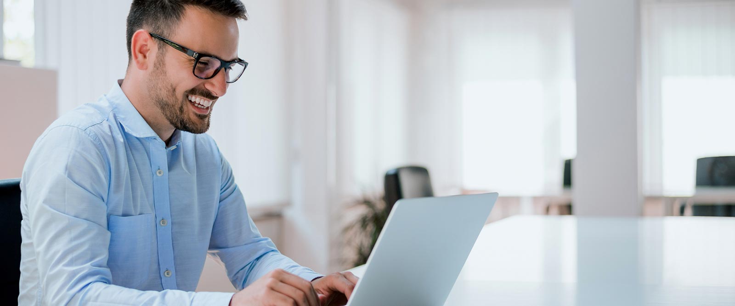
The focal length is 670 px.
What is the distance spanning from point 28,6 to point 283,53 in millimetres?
2052

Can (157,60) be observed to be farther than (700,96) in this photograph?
No

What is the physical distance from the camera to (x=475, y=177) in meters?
6.38

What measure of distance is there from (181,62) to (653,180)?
501 centimetres

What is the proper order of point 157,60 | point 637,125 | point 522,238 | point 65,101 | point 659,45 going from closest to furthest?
1. point 157,60
2. point 522,238
3. point 65,101
4. point 637,125
5. point 659,45

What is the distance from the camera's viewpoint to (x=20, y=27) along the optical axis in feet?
9.20

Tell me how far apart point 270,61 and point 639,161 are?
243 centimetres

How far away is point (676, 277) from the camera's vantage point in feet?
4.68

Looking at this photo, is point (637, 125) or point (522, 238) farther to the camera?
point (637, 125)

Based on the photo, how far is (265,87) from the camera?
14.8 ft

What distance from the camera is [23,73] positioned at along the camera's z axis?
2131mm

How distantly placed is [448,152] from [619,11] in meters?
2.86

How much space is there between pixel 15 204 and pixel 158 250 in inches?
11.1

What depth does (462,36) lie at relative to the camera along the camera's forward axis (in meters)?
6.41

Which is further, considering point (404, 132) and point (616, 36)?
point (404, 132)

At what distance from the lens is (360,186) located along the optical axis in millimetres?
5445

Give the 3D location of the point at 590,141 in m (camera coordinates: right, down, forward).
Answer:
(1.29, -0.07, 3.85)

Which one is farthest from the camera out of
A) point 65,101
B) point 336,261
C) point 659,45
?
point 659,45

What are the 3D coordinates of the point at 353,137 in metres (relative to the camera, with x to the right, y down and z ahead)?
(-0.12, -0.12, 5.32)

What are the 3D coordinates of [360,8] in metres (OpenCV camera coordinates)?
(-0.05, -1.18, 5.46)

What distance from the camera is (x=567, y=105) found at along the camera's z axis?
6133mm

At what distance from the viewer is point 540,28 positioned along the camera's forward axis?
6.26 meters

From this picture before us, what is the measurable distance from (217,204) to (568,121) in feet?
16.7
